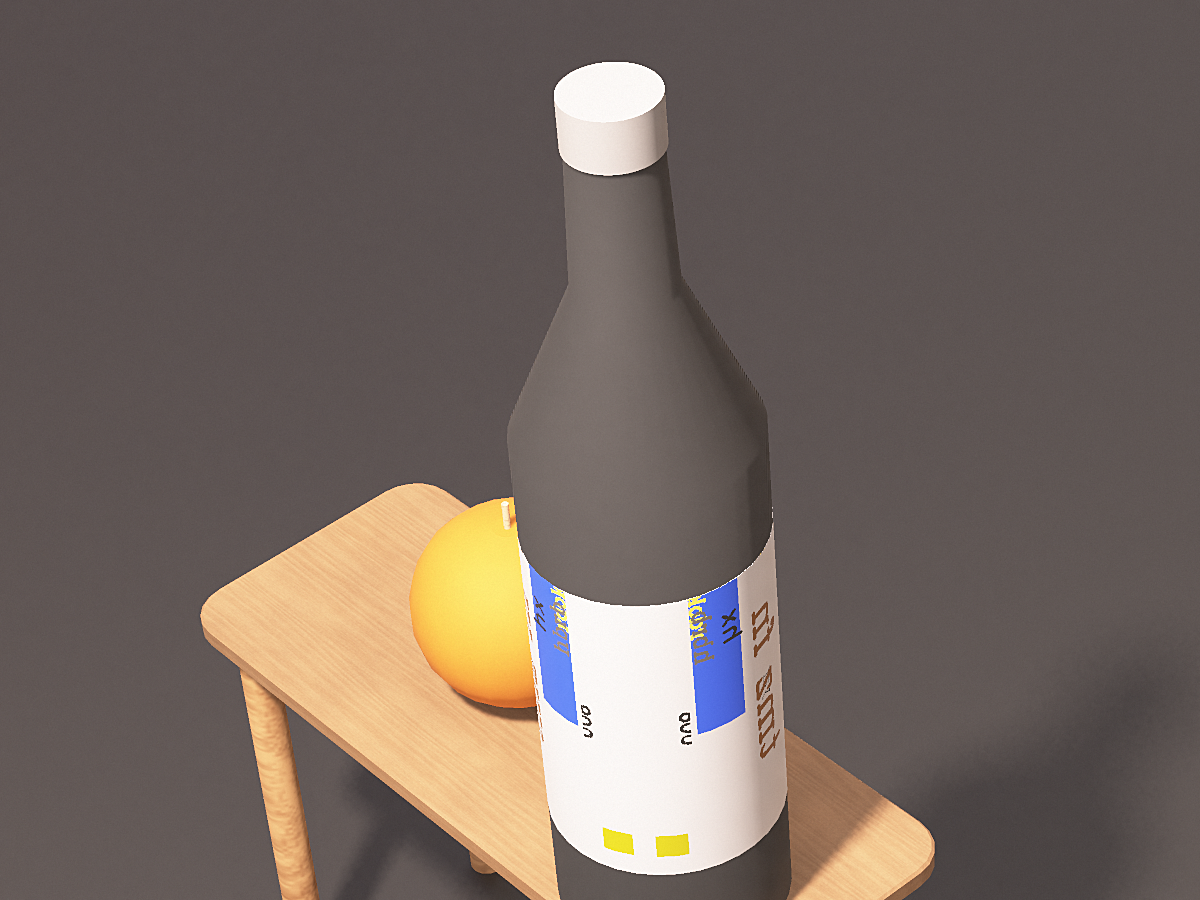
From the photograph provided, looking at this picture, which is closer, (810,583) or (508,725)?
(508,725)

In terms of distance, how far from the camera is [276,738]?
1.238 meters

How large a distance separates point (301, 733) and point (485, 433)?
21.1cm

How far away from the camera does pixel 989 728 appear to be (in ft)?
4.618

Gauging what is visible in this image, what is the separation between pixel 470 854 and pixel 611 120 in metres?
0.523

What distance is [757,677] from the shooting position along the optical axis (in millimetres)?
1019

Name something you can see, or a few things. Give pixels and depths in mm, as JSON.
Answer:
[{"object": "bottle", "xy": [647, 542], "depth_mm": 966}]

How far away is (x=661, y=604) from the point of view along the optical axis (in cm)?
98.1

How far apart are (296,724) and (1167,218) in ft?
1.732

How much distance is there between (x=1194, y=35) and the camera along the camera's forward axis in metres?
1.811

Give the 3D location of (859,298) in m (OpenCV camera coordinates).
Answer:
(0.126, -0.073, 1.648)

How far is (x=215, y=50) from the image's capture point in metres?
1.871

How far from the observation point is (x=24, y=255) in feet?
5.672

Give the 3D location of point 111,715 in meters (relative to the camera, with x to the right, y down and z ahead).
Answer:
(-0.208, 0.113, 1.453)

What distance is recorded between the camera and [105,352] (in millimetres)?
1659

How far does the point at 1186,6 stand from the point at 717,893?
0.906m

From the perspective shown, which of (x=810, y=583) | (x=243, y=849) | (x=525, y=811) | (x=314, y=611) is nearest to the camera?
(x=525, y=811)

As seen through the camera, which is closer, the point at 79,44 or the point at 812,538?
the point at 812,538
